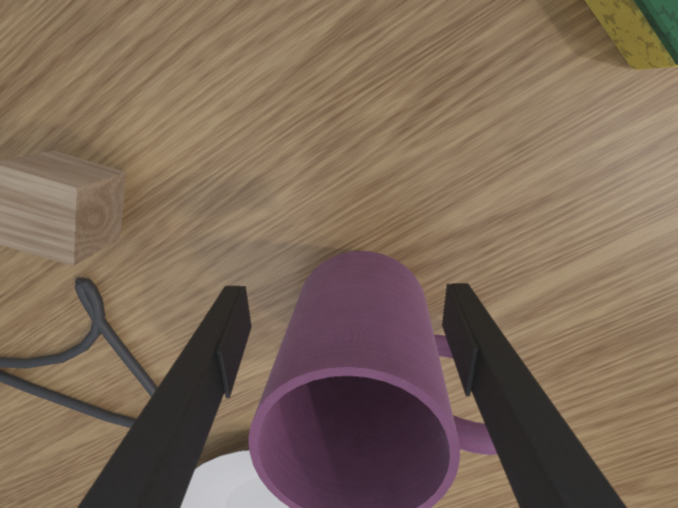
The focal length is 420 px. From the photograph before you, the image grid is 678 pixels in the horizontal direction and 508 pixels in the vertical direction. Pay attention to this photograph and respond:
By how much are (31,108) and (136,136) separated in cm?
4.9

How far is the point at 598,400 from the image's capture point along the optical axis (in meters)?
0.224

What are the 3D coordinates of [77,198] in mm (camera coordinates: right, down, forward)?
(-105, -22, 170)

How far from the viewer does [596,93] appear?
6.74 inches

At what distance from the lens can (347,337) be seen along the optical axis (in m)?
0.133

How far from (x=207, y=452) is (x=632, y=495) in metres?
0.254

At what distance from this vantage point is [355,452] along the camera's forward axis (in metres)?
0.169

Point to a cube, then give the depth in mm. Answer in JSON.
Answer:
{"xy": [59, 206], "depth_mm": 171}

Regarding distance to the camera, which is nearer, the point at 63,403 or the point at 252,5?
the point at 252,5

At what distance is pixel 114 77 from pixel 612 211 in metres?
0.228

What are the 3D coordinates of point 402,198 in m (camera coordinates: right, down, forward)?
(0.029, -0.025, 0.194)

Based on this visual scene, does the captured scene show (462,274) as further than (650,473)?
No

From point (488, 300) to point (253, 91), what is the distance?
0.482ft

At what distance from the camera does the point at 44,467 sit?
278 mm

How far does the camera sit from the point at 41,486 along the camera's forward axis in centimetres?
28.6

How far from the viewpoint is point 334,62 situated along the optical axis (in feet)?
0.574

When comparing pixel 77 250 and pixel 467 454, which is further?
pixel 467 454

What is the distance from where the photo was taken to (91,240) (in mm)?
188

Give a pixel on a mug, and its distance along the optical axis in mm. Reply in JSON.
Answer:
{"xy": [360, 417], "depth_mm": 187}
